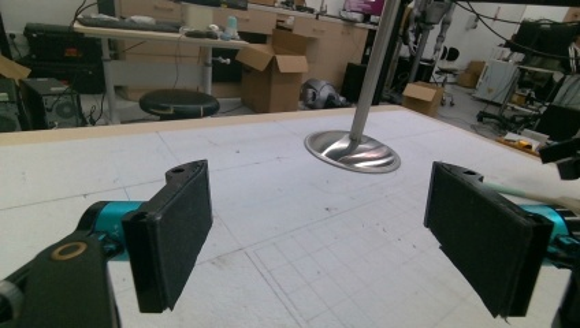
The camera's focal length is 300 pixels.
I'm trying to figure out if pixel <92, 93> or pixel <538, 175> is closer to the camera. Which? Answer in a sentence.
For pixel <92, 93> versus pixel <538, 175>, closer to the camera is pixel <538, 175>.

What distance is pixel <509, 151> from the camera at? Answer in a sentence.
Seen from the camera, pixel <509, 151> lies at a depth of 23.0 inches.

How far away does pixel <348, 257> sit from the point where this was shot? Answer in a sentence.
In camera coordinates, pixel <348, 257> has a depth of 9.9 inches.

